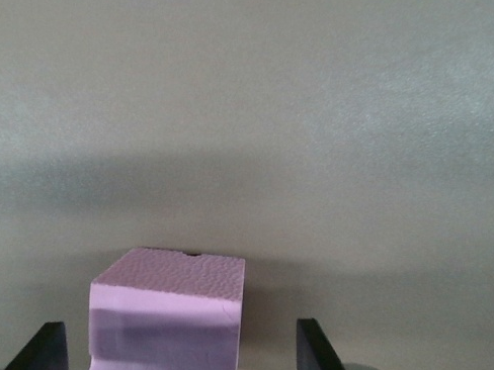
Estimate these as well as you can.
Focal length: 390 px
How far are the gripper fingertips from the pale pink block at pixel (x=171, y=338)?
1.8 cm
